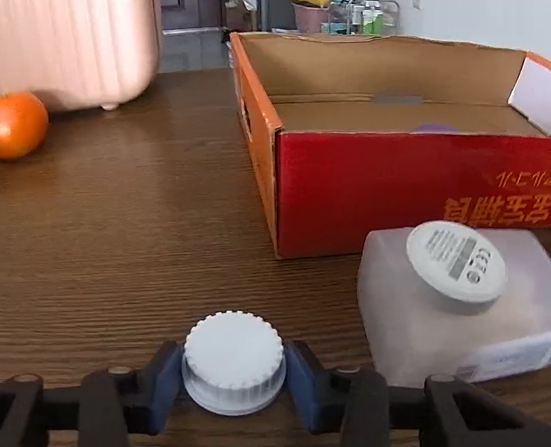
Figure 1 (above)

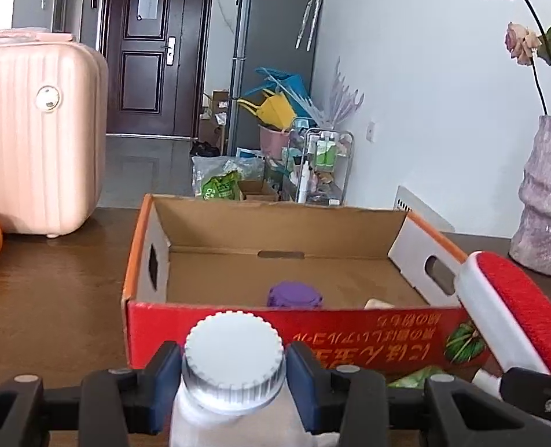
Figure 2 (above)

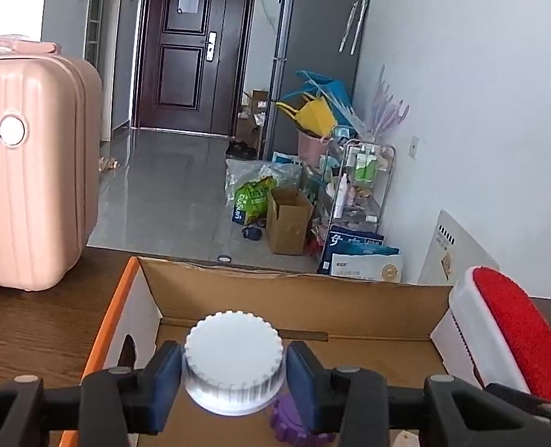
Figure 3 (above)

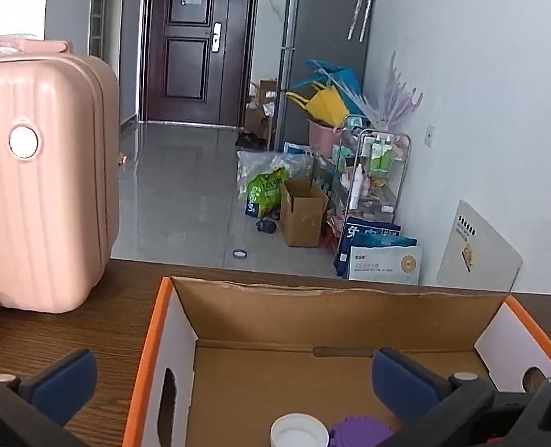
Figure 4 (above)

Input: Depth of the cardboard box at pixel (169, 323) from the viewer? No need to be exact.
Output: approximately 31 cm
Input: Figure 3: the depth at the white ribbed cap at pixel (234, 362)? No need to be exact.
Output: approximately 14 cm
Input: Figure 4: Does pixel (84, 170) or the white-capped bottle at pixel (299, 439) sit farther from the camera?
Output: pixel (84, 170)
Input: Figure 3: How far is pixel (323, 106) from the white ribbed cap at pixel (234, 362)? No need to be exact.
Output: approximately 252 cm
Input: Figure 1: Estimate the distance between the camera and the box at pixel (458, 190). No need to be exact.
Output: approximately 21 cm
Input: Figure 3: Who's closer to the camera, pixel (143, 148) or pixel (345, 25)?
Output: pixel (345, 25)
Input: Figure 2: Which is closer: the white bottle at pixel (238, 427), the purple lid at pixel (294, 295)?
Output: the white bottle
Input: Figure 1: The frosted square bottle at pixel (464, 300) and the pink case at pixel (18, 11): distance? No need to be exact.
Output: approximately 40 cm
